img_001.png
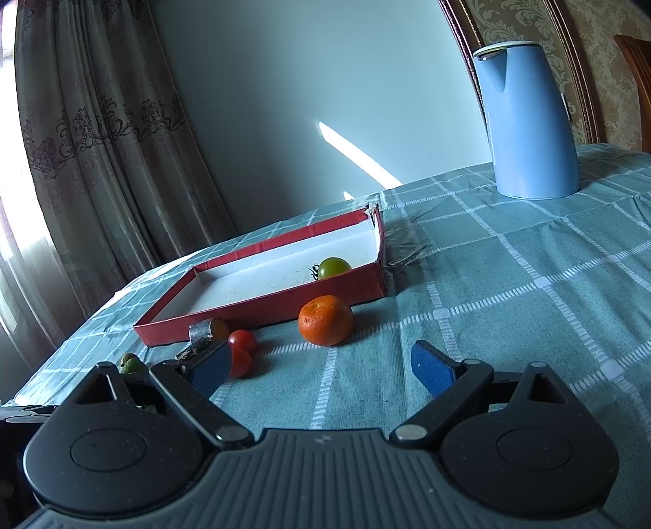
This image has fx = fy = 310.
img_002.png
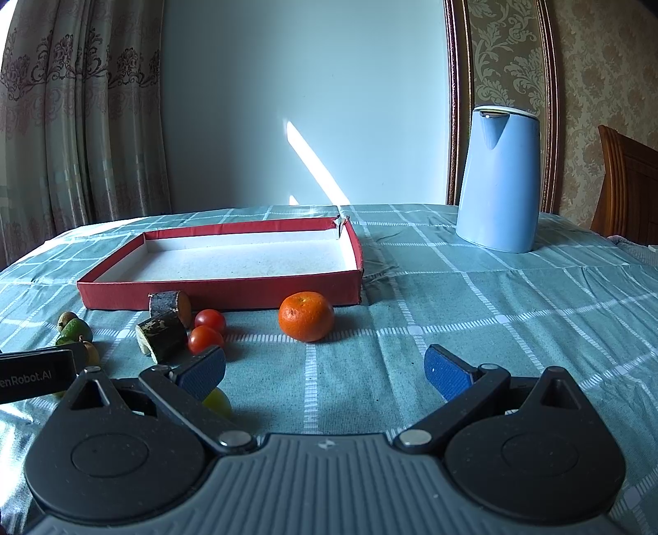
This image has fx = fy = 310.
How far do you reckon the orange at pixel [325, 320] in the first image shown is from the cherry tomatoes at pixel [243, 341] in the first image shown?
That's roughly 80 millimeters.
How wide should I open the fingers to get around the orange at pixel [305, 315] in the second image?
I'd estimate 44 millimeters.
